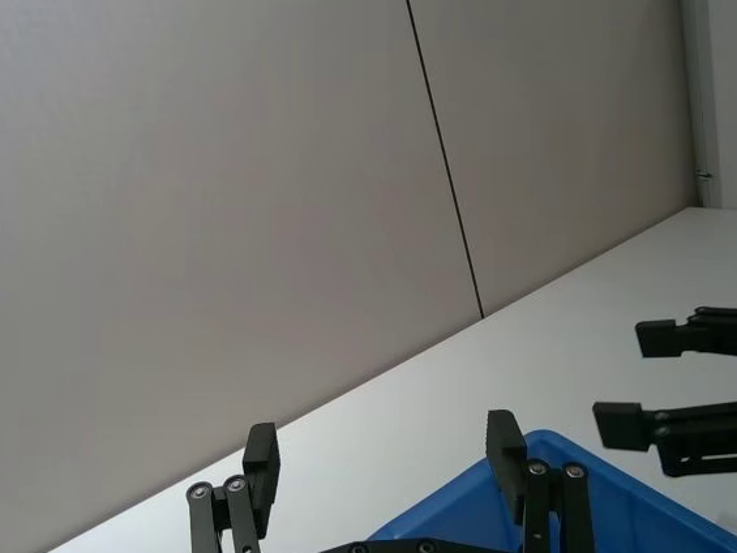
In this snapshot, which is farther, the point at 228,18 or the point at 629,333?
the point at 629,333

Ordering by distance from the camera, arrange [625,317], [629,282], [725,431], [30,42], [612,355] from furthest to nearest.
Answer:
[629,282]
[625,317]
[612,355]
[30,42]
[725,431]

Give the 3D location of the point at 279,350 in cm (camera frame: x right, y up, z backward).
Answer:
(-9.2, -7.6, -53.2)

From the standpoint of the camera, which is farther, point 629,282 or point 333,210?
point 629,282

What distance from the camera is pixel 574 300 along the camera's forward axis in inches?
25.07

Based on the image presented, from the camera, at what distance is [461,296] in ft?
2.089

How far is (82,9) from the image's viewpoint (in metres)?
0.405

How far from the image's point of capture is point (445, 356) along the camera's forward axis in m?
0.589

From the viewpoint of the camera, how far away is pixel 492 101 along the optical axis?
606 millimetres

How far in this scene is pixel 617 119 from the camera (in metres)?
0.697

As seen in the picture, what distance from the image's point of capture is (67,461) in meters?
0.448

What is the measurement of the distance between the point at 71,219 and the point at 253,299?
176 mm

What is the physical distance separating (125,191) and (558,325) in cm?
47.5

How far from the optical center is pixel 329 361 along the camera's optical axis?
56.4 centimetres

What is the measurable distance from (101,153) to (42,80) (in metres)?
0.070

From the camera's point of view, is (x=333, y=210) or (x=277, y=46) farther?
(x=333, y=210)

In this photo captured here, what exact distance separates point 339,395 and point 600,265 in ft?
1.320

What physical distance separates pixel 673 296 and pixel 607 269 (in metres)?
0.109

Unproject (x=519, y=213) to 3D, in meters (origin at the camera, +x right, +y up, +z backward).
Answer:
(0.192, 0.081, -0.657)

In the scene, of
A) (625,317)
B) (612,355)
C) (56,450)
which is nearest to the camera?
(56,450)

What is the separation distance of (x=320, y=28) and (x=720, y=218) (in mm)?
628

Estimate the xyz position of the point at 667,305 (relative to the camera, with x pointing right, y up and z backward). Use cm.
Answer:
(33.2, -3.2, -57.8)

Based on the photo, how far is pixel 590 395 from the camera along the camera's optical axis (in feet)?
1.550
